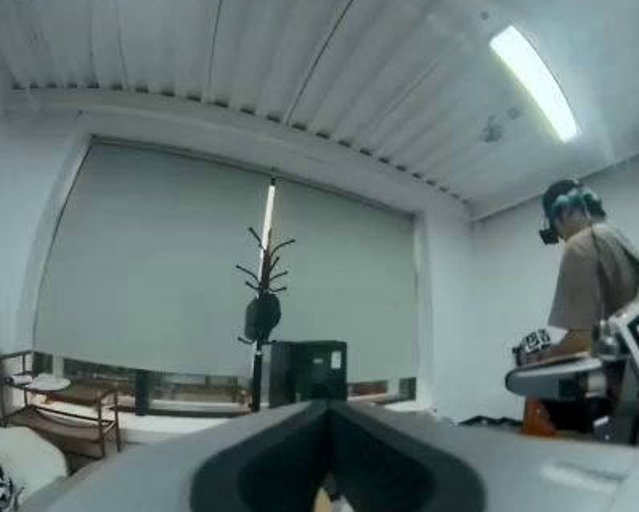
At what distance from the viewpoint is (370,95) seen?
1789 mm

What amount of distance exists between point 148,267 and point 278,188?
1.322 m

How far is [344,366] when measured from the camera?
4.667ft

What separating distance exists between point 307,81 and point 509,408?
4018 millimetres

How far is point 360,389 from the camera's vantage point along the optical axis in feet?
7.232

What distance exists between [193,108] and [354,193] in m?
1.773

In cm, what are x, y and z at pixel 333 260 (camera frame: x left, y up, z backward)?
(-13.1, -4.4, -229.9)

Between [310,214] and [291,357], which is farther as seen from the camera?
[310,214]

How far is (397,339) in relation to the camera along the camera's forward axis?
2.400 meters

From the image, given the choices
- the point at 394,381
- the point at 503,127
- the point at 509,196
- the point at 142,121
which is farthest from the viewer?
the point at 509,196

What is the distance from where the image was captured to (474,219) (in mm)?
3066

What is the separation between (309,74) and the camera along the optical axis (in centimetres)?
163.4

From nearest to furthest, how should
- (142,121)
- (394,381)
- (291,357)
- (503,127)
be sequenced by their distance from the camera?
(291,357) → (503,127) → (142,121) → (394,381)

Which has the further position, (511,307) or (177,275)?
(511,307)

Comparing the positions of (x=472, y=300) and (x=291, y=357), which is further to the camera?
(x=472, y=300)

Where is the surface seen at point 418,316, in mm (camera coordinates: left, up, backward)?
(-1138, -686, -2604)

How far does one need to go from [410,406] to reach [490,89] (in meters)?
3.043

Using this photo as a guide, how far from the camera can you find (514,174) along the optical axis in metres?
2.398

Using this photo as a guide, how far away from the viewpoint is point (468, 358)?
8.345ft

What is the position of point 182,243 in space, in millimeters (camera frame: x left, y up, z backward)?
(1079, 118, -1761)

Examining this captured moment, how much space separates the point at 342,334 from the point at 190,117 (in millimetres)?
2296

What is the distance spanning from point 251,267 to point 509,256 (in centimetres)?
312.2

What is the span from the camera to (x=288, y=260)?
2.101 meters
